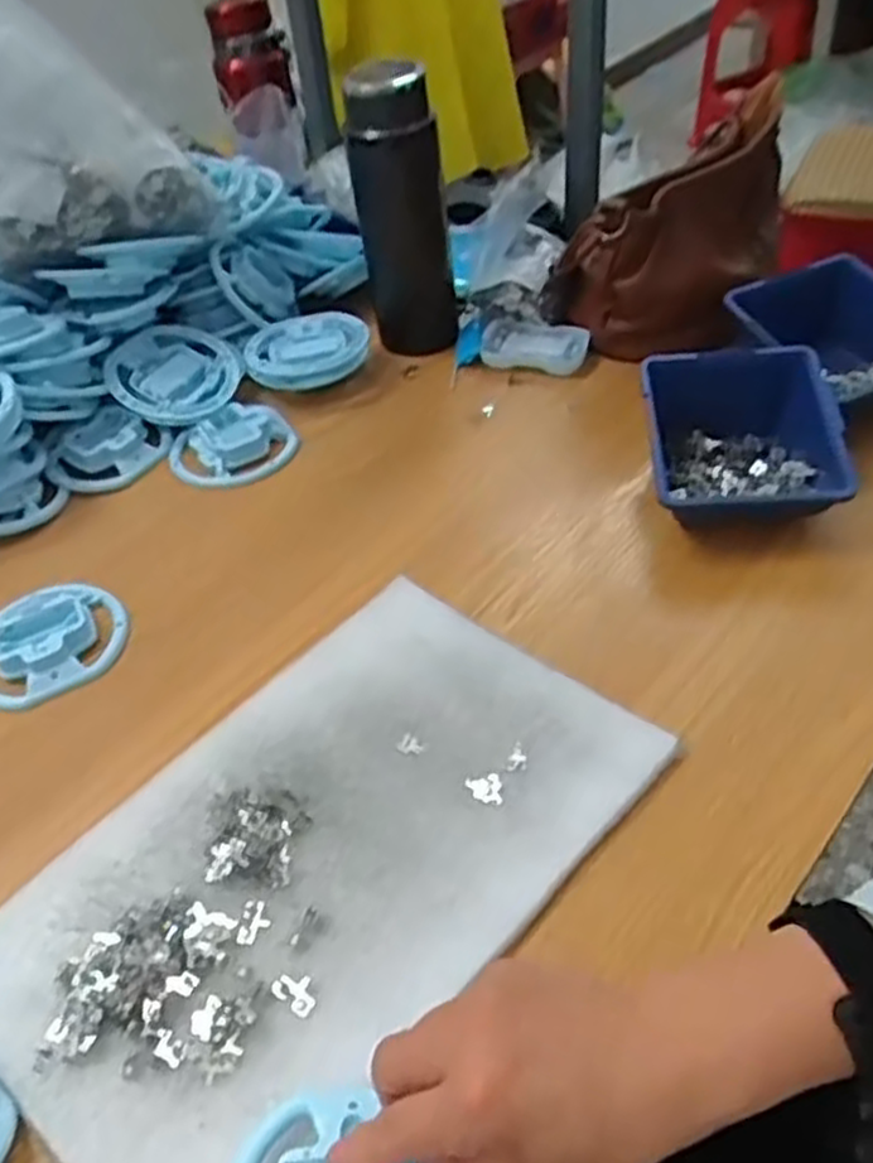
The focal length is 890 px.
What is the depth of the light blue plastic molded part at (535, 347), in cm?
77.0
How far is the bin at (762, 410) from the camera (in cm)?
61.1
